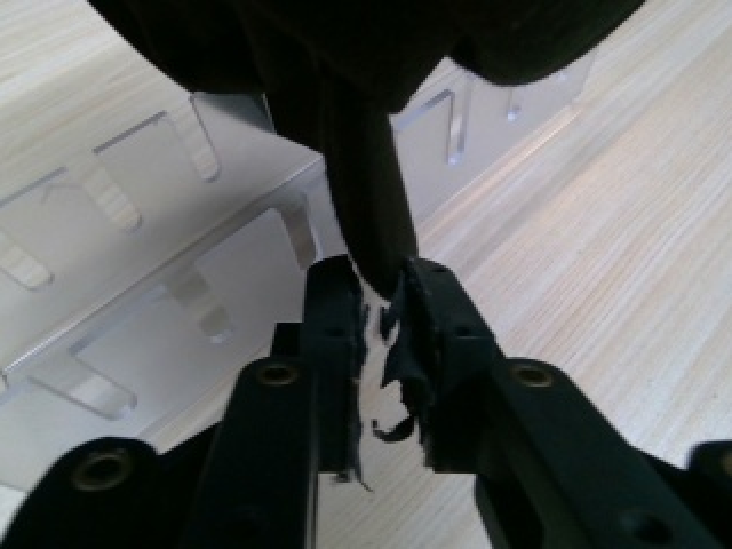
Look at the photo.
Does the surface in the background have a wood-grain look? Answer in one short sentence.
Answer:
Yes, the surface has a pale wood-grain look.
How far from the camera would you say the spot at (x=364, y=172) is, in inches?
Answer:
3.5 inches.
depth check: the spot at pixel (x=282, y=479) beyond the spot at pixel (x=369, y=193)? Answer yes or no.
Answer:
No.
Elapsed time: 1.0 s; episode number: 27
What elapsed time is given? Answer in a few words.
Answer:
1.0 s
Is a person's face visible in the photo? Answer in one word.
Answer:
No
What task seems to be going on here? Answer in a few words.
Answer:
Moving a dark fabric item
Is the spot at pixel (x=35, y=94) set back farther from the camera than the spot at pixel (x=495, y=472)? Answer yes or no.
Answer:
Yes.
